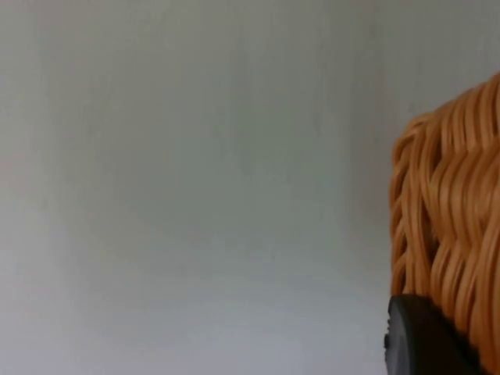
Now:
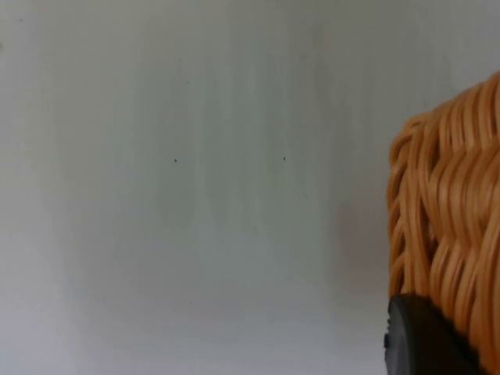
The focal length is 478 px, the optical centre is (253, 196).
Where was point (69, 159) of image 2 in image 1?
[92, 278]
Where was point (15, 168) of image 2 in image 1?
[51, 290]
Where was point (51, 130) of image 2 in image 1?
[77, 258]
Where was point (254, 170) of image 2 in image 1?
[244, 270]
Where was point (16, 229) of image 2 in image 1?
[52, 335]
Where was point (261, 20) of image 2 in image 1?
[247, 149]
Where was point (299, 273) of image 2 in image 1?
[286, 351]
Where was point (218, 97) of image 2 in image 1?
[211, 215]
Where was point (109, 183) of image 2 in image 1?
[124, 294]
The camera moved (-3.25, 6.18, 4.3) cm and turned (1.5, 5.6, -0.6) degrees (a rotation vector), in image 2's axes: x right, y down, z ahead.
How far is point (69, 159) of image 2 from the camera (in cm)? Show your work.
In image 1: (92, 278)
Lens distortion: small
Corrected for the turn = (92, 278) rotated by (-1.5, -5.6, 0.6) degrees = (36, 292)
Parallax in y = 292 - 159 = 133 px
Pixels from centre = 292 - 196 = 96 px
Depth = (focal length * move down - pixels from centre * move ahead) / parallax = (478 * 6.18 - 96 * 4.3) / 133 = (2954.04 - 412.8) / 133 = 2541.24 / 133 = 19.1 cm
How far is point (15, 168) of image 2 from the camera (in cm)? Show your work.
In image 1: (51, 290)
Lens distortion: small
Corrected for the turn = (51, 290) rotated by (-1.5, -5.6, 0.6) degrees = (-9, 305)
Parallax in y = 305 - 168 = 137 px
Pixels from centre = 305 - 196 = 109 px
Depth = (focal length * move down - pixels from centre * move ahead) / parallax = (478 * 6.18 - 109 * 4.3) / 137 = (2954.04 - 468.7) / 137 = 2485.34 / 137 = 18.1 cm
